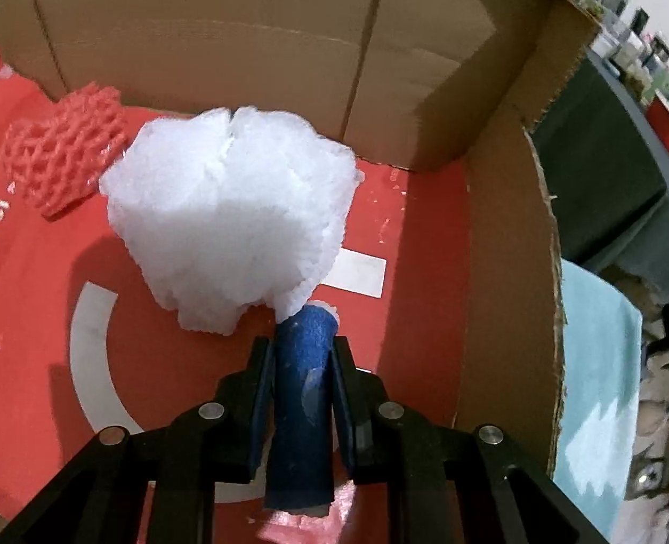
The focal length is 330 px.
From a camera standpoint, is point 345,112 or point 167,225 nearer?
point 167,225

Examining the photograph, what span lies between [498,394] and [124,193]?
151 millimetres

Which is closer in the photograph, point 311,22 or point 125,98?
point 311,22

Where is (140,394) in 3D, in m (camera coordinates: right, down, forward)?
(-0.078, 0.052, 0.112)

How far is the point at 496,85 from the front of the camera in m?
0.12

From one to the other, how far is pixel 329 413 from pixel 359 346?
4.4 cm

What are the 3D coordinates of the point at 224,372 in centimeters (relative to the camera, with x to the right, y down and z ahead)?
(-4.4, 4.1, 12.5)

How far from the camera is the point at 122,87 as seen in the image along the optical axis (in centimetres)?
15.6

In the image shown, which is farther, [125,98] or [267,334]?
[125,98]

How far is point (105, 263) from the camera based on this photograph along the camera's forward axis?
5.06 inches

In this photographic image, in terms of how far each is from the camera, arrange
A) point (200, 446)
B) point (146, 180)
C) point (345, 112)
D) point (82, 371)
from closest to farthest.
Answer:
point (200, 446) < point (146, 180) < point (82, 371) < point (345, 112)

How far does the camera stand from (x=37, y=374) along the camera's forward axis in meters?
0.10

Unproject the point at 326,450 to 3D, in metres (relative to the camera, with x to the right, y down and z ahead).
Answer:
(-0.001, 0.055, 0.092)

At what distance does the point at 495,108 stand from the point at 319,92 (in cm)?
8.9

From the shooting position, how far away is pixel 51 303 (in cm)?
11.4

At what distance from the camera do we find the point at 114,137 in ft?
0.45

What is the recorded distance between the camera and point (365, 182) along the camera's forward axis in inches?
6.98

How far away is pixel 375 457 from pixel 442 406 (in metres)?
0.08

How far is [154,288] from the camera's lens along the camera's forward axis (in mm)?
103

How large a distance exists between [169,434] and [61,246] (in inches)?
5.14

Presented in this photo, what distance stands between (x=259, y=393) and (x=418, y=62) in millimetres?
145

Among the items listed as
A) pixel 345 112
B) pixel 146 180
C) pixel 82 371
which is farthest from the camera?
pixel 345 112

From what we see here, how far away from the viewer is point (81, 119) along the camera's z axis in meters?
0.11
